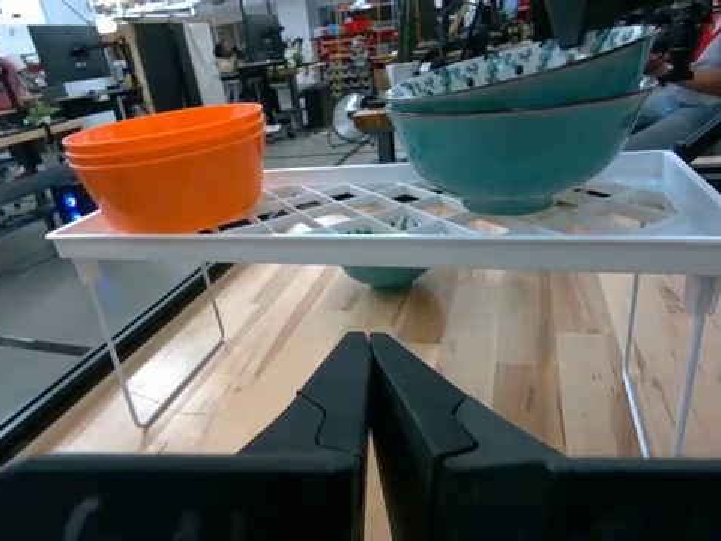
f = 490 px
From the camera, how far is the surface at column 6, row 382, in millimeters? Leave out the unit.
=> 1973
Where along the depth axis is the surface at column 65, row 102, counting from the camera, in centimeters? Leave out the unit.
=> 335.3
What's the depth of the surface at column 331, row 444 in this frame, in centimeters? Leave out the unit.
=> 5.9
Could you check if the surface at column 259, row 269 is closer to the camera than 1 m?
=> Yes
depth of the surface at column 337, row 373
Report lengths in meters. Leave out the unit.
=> 0.082
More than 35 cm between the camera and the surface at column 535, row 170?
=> No
